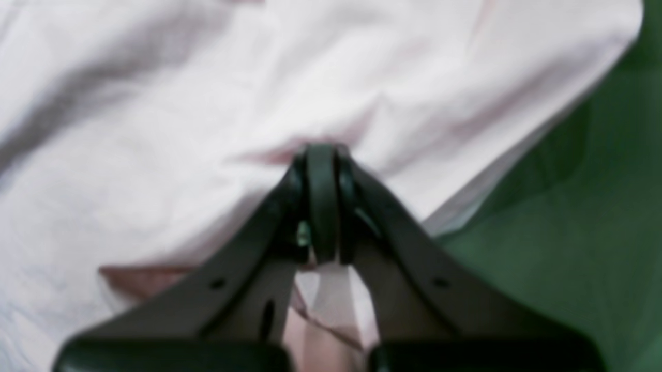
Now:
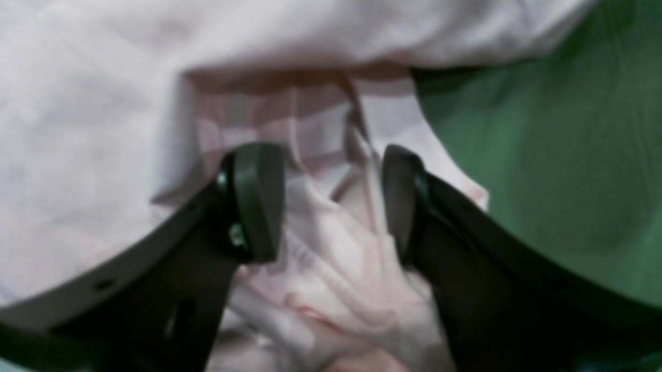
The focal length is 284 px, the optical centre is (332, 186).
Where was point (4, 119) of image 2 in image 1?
[77, 299]
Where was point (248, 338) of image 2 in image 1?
out of view
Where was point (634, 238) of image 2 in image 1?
out of view
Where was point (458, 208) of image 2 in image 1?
on the gripper
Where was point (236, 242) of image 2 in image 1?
on the gripper
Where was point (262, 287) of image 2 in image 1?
out of view
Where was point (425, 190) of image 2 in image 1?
on the gripper
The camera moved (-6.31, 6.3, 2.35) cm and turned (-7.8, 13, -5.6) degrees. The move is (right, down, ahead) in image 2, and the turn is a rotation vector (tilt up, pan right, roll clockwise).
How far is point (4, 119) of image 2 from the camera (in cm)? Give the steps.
Match in image 1: (77, 299)
Lens distortion: too large to triangulate
Depth ≈ 12.4 cm
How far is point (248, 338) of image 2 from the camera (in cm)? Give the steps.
Match in image 1: out of view, so can't triangulate
Depth ≈ 11.1 cm
